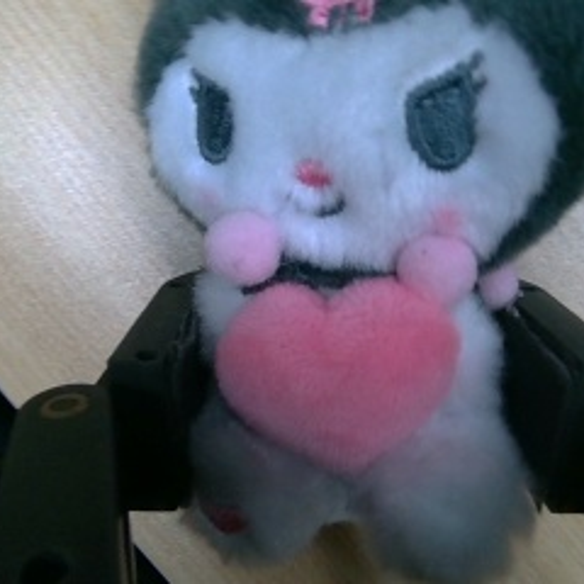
- Can you tell me if the pink heart seen at <334, 368> is narrow enough for a gripper that opens to 1.8 cm?
[a] No
[b] Yes
- a
- where is the plush toy seen at <385, 132> relative to the pink heart seen at <334, 368> in camera left/right, up/down, forward/back terms?
[a] right by 0.7 cm, up by 3.2 cm, back by 0.2 cm
[b] right by 0.7 cm, down by 3.2 cm, back by 0.2 cm
- a
